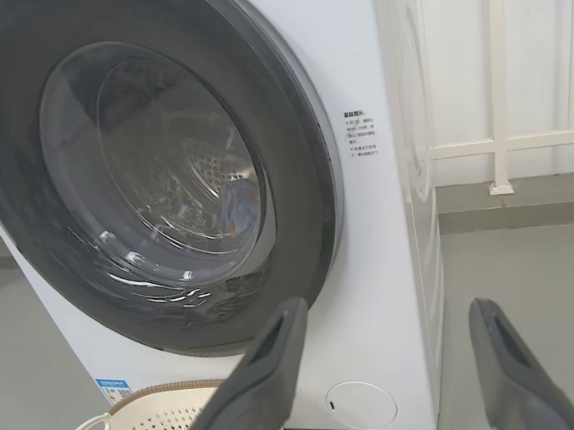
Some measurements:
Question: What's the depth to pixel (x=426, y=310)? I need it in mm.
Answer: 484 mm.

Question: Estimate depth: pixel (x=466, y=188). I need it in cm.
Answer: 120.5 cm.

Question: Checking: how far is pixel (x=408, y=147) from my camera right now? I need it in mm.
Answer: 449 mm.

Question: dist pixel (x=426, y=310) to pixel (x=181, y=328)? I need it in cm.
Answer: 31.1 cm.

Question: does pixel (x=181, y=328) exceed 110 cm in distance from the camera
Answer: No.

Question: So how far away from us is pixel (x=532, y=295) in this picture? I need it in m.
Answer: 0.789 m.

